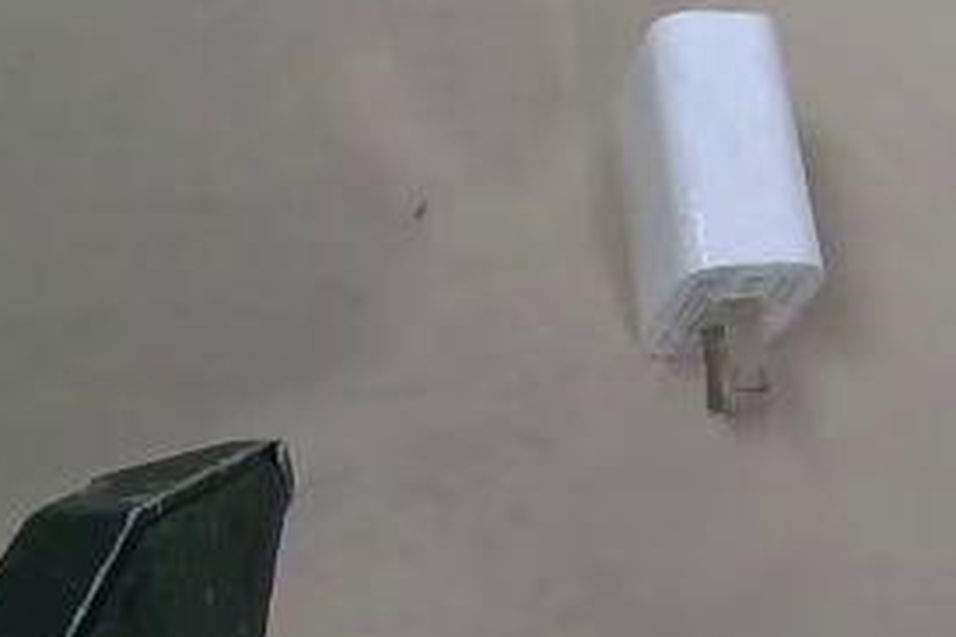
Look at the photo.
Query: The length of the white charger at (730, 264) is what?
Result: 2.8 inches
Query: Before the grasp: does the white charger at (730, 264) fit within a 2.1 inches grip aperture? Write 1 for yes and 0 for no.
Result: 1
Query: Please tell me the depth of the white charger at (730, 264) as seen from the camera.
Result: 8.6 inches
